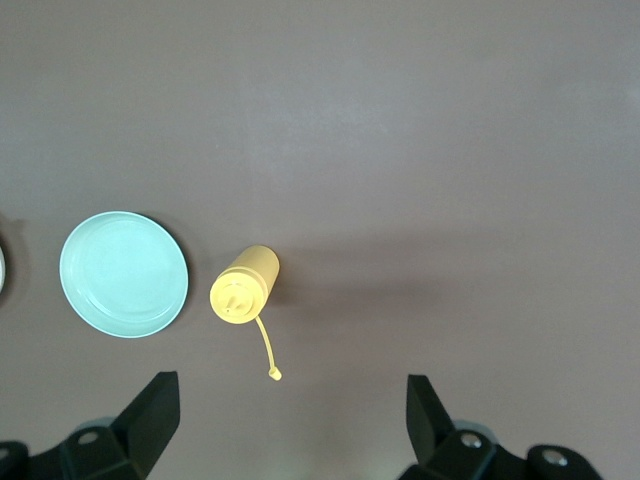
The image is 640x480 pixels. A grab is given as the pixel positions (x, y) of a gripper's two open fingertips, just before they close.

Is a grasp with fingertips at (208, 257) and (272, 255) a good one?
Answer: No

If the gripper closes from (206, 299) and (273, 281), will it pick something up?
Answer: Yes

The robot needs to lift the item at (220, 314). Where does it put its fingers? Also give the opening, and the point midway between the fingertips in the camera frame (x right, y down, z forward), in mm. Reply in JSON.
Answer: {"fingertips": [[211, 272], [268, 313]], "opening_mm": 82, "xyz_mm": [-96, 60, 452]}

